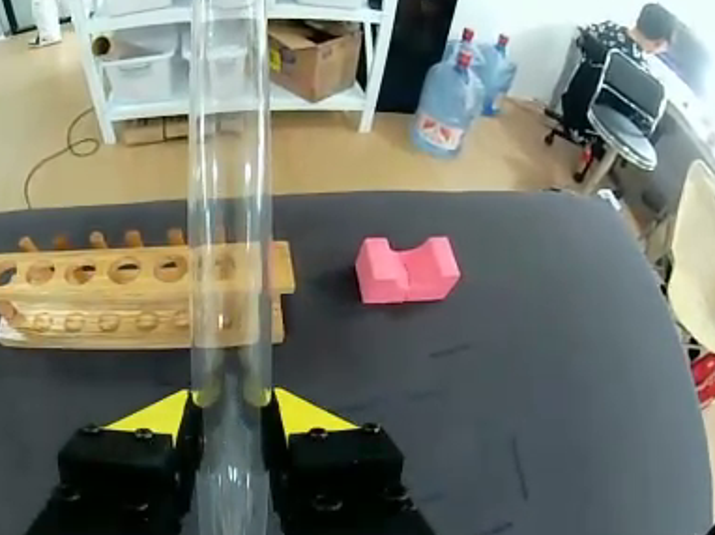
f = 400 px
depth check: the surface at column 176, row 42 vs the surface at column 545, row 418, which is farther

the surface at column 176, row 42

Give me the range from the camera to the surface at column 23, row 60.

1704 mm

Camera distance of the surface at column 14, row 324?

223 mm

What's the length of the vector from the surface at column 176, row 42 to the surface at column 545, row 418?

1640 mm

